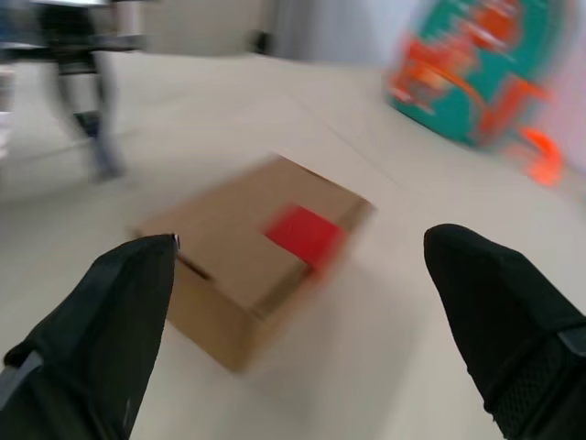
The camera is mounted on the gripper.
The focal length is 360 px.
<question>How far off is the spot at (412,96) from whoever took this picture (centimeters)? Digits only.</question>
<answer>63.6</answer>
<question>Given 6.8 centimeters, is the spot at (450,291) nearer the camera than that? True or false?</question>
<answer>False</answer>
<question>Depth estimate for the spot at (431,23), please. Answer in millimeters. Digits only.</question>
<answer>575</answer>
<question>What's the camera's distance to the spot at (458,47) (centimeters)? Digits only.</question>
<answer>56.1</answer>
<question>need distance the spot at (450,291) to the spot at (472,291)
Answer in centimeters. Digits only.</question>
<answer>1.0</answer>
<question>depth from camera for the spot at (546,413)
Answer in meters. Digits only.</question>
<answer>0.060</answer>
